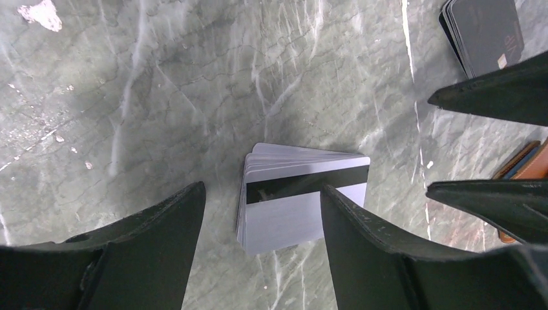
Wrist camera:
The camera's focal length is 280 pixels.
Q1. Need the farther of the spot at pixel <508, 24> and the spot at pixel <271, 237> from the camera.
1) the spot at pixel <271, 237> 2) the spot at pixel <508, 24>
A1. 2)

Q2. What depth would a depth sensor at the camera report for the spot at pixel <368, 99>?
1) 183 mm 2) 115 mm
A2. 1)

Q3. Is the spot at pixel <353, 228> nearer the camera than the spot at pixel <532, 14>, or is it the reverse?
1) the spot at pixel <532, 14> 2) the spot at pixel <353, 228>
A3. 2)

